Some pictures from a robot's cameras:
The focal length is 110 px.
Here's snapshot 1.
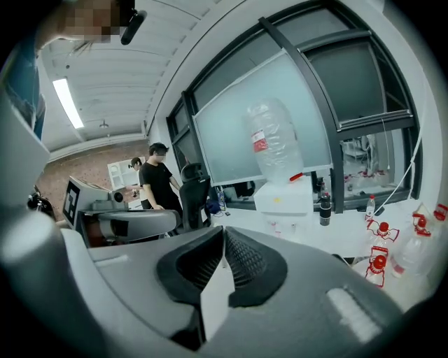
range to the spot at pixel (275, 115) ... 0.43 m.
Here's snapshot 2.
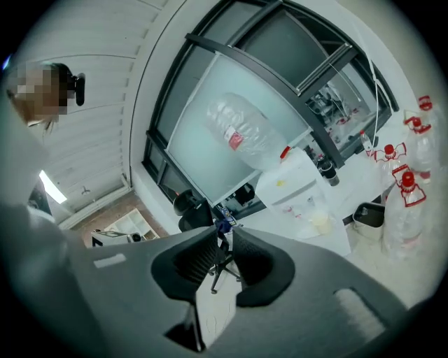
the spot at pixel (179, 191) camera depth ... 1.98 m.
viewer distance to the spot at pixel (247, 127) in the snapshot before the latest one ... 0.54 m.
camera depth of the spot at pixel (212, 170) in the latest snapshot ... 1.39 m.
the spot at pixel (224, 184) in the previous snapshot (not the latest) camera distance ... 1.61 m.
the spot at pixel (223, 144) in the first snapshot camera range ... 1.41 m.
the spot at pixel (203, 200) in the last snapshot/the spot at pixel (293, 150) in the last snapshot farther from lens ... The spot at pixel (203, 200) in the last snapshot.
